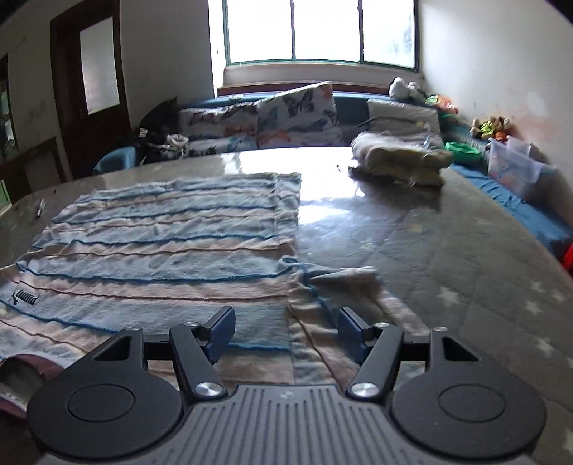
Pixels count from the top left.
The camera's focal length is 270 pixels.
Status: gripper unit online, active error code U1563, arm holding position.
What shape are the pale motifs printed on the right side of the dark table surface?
Star-shaped

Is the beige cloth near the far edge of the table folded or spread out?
Folded

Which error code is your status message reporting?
U1563

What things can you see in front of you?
I can see a striped shirt on a table, a folded cloth, patterned cushions, a clear plastic bin, a window and some toys.

Estimate depth: the shirt seen at (161, 250). [centimeters] A rough figure will do.
25 centimeters.

